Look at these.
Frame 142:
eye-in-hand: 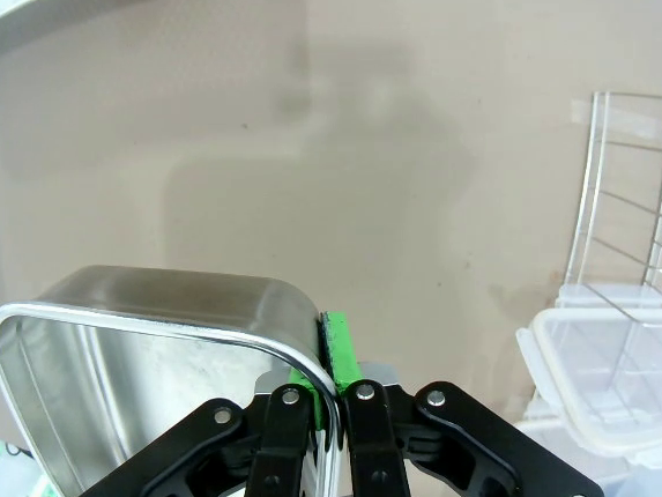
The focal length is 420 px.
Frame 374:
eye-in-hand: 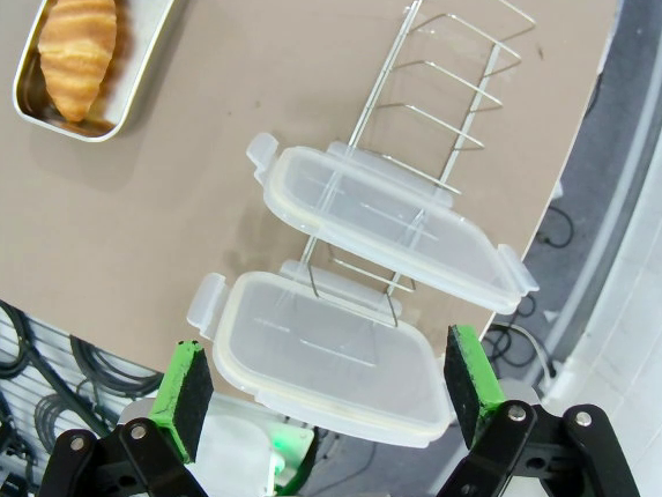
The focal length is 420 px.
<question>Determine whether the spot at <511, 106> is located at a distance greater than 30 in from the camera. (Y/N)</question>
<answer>N</answer>
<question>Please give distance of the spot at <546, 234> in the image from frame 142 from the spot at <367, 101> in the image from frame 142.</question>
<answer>Around 6.6 in</answer>
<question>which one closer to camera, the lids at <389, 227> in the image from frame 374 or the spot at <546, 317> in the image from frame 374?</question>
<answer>The lids at <389, 227> in the image from frame 374</answer>
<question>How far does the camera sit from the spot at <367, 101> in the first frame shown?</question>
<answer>Around 10.9 in</answer>
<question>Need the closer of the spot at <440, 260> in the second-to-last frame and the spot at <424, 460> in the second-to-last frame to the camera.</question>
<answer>The spot at <424, 460> in the second-to-last frame</answer>
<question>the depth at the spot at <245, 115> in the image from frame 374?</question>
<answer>Around 14.1 in</answer>
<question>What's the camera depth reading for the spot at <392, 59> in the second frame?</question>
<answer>Around 14.0 in</answer>
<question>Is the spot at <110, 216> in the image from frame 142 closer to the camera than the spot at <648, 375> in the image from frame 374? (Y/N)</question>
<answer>Y</answer>
